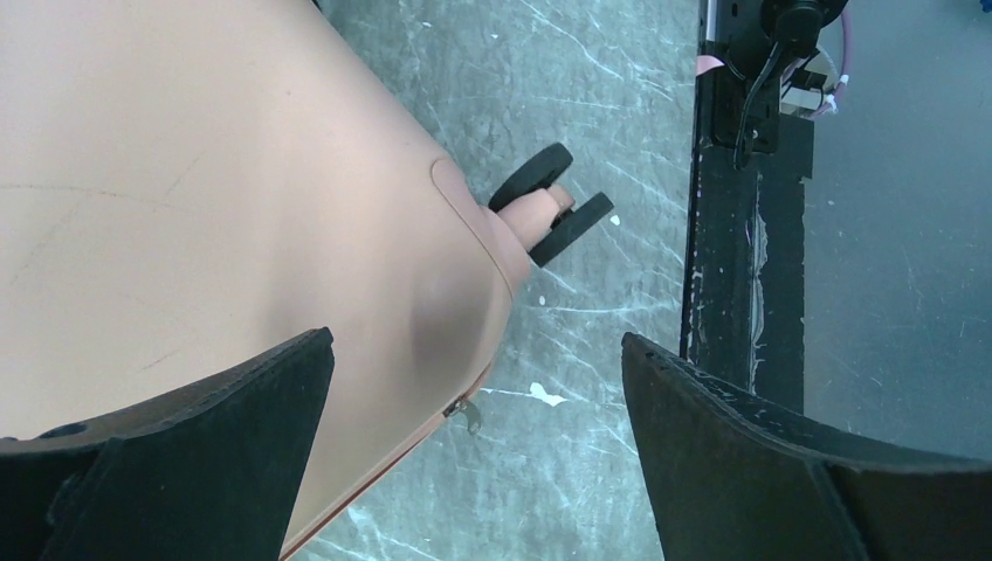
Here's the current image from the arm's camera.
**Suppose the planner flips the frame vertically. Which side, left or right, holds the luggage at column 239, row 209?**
left

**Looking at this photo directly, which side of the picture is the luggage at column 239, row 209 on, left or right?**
left

